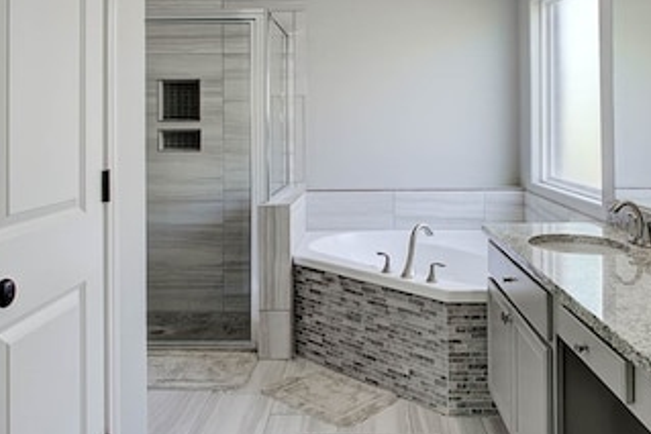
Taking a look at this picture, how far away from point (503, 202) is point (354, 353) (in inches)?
61.8

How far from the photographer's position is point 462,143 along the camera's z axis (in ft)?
13.4

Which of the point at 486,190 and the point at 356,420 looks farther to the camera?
the point at 486,190

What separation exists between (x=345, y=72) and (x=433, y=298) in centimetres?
193

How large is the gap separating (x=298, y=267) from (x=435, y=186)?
4.11 feet

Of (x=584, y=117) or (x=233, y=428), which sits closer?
(x=233, y=428)

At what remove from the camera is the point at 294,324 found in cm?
343

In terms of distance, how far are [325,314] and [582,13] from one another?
2.19 m

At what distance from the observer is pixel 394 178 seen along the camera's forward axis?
13.6 ft

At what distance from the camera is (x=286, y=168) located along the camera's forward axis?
4.01 metres

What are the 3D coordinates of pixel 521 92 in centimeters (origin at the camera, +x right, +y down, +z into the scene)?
(130, -83, 397)

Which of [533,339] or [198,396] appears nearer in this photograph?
[533,339]

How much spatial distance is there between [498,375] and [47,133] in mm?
1786

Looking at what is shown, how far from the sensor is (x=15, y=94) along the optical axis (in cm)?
128

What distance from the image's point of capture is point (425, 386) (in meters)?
2.79

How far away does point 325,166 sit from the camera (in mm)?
4153

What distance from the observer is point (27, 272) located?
1356 millimetres

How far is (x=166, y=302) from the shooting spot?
4051 mm

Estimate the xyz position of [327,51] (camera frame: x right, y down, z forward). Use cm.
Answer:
(2, -112, 408)

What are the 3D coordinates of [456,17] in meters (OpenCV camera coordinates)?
(0.88, -1.35, 4.01)

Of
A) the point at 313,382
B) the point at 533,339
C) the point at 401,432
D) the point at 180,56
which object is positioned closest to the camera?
the point at 533,339

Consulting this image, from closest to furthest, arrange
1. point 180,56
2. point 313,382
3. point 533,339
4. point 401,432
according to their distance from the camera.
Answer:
point 533,339
point 401,432
point 313,382
point 180,56

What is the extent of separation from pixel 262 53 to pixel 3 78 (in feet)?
7.84
